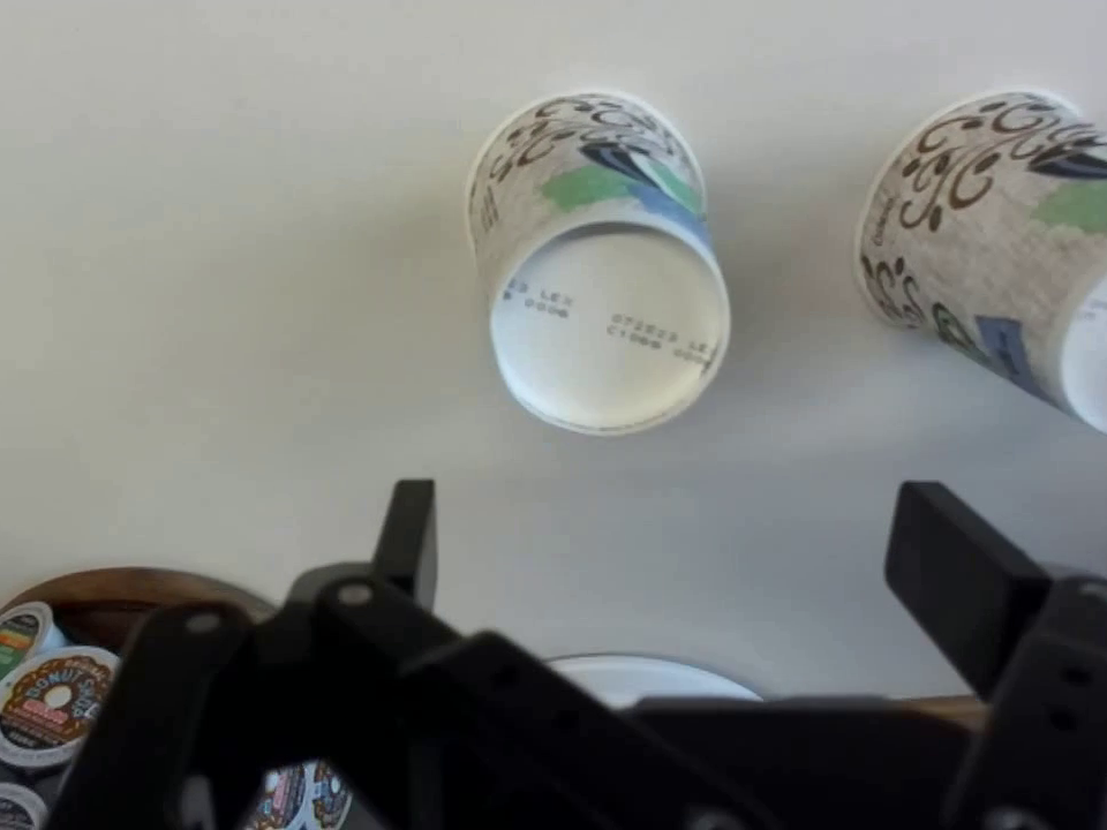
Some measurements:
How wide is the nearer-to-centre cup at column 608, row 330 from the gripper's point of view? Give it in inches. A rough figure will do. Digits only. 2
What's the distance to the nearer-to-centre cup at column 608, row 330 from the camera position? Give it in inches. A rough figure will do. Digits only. 8
